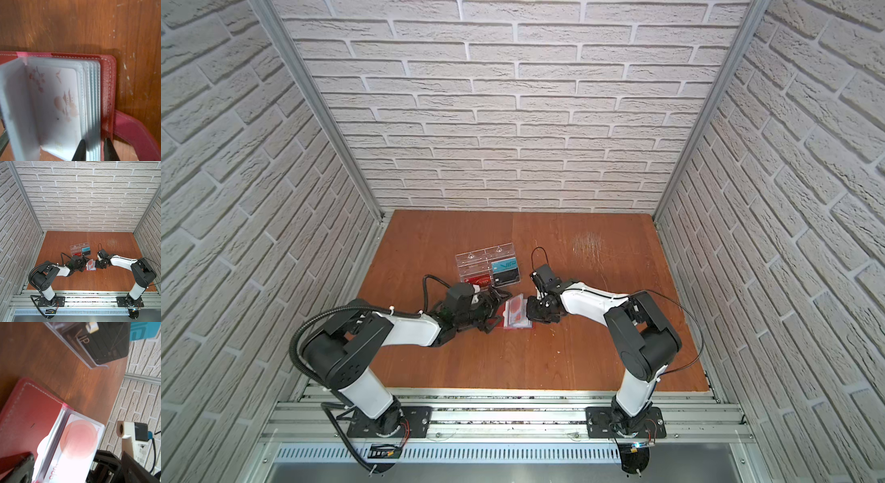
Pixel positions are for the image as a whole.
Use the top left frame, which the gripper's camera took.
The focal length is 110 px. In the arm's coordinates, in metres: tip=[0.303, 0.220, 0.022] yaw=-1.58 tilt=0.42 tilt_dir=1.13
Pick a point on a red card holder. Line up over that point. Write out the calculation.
Red card holder: pixel (106, 86)
Spot straight below the gripper: (94, 145)
Offset right in the picture: about 0.007 m
Offset up in the picture: about 0.046 m
Picture right, in the arm's axes = (cos(yaw), sin(yaw)) = (cos(-1.58), sin(-1.58)) = (-0.009, -1.000)
Picture up, in the arm's axes = (-sin(yaw), cos(yaw)) = (1.000, -0.009)
Move = offset right * picture right + offset up * picture up = 0.007 * (-0.009, -1.000) + 0.046 * (1.000, -0.009) = (0.046, -0.007) m
Goal = tip + move = (0.303, 0.220) + (0.046, -0.007) = (0.349, 0.213) m
Distance to move = sqrt(0.046^2 + (-0.007)^2) = 0.047 m
Already lined up (within 0.02 m)? 0.047 >= 0.02, so no
